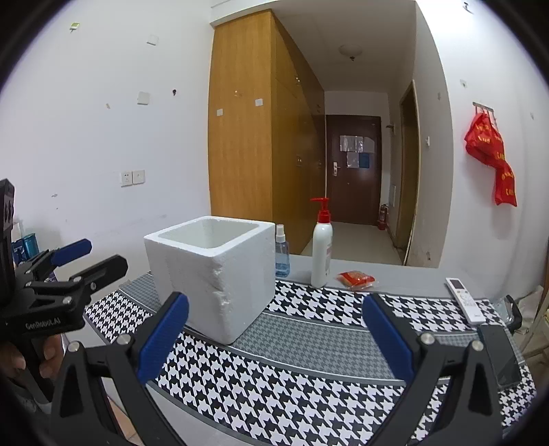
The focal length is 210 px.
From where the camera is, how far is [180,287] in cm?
29.8

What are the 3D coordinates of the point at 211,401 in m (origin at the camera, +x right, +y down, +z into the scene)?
(-0.080, 0.213, 0.195)

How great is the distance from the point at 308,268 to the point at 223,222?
0.264 meters

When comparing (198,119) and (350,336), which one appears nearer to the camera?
(350,336)

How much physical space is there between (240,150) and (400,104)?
2220mm

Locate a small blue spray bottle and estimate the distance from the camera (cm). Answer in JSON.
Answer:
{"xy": [282, 256], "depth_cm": 51.2}

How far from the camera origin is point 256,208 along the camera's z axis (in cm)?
162.7

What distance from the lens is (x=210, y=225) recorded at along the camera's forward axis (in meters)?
0.445

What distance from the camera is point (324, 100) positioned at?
324.3 cm

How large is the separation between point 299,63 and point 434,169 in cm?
182.6

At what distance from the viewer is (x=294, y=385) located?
225 mm

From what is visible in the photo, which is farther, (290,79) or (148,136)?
(290,79)

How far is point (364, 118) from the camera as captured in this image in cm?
313.8

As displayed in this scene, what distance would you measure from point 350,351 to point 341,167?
12.299 ft

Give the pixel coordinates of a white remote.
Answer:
[465, 300]

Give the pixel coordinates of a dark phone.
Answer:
(499, 357)

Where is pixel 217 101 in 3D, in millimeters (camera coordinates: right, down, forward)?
(-480, -1111, 1471)

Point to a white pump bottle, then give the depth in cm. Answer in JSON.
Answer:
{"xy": [322, 256], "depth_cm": 43.8}

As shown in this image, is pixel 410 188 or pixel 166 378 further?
pixel 410 188

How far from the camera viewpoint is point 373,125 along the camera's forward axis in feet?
10.229

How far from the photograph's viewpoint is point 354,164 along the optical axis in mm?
3479
